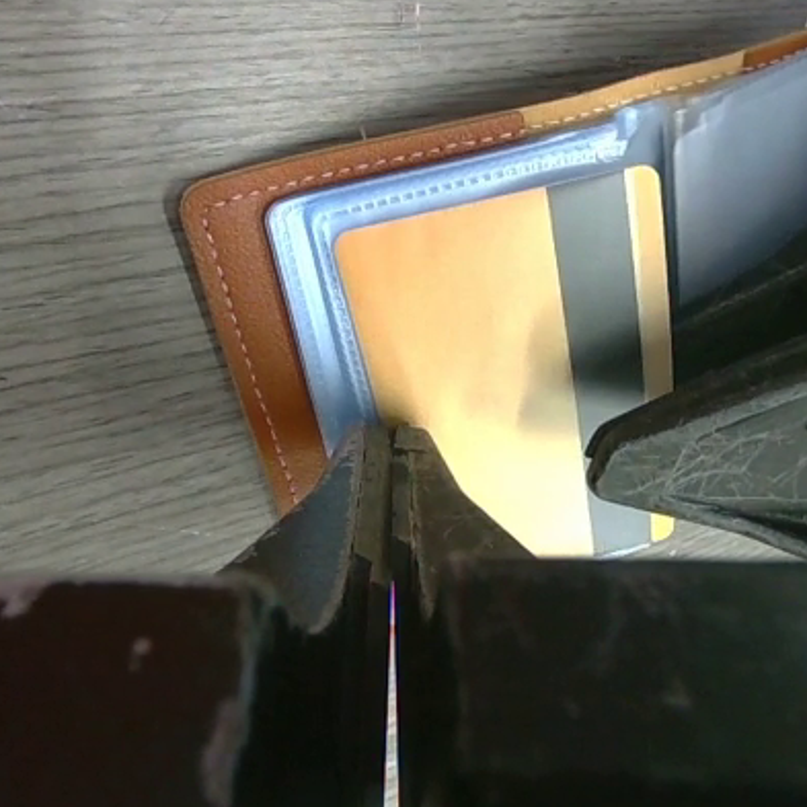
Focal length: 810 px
Say the card holder at pixel (224, 208) is blown leftward. Does it drift toward the edge or the middle of the image?
the edge
A hand reaching in from which edge of the photo is less likely to knock the card holder at pixel (224, 208), left or right?
right
